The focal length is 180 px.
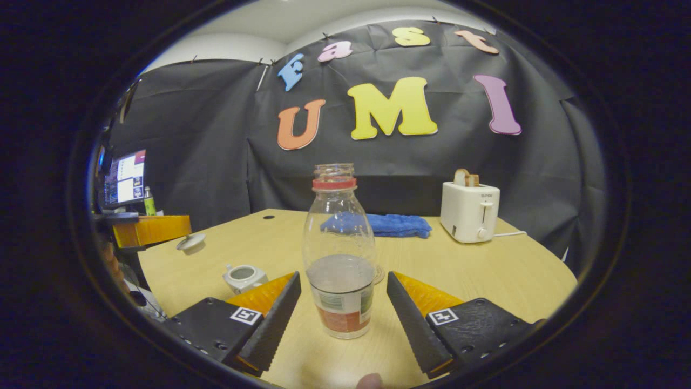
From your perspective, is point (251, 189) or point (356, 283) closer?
point (356, 283)

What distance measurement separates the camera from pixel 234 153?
110.7cm

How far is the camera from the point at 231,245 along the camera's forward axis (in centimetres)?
41.0

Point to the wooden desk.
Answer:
(496, 270)

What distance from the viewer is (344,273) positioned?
0.117 metres

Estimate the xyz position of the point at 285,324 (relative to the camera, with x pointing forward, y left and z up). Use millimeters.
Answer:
(81, 41, -96)

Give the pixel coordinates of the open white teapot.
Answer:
[244, 277]

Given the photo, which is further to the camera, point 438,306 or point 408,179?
point 408,179

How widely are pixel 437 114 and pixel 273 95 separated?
1171 millimetres

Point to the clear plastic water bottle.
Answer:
(339, 254)

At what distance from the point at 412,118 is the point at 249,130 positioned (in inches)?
48.46

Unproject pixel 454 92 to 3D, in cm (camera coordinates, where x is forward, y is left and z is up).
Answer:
(46.1, -43.0, 48.0)

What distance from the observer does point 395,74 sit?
587 mm

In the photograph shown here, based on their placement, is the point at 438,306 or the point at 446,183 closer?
the point at 438,306

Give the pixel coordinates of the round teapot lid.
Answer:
[190, 243]

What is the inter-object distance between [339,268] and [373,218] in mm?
510

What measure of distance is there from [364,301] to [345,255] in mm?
58

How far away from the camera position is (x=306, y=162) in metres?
0.868

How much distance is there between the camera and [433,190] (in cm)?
60.0

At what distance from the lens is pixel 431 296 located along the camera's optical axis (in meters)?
0.088

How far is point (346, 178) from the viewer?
12.3cm
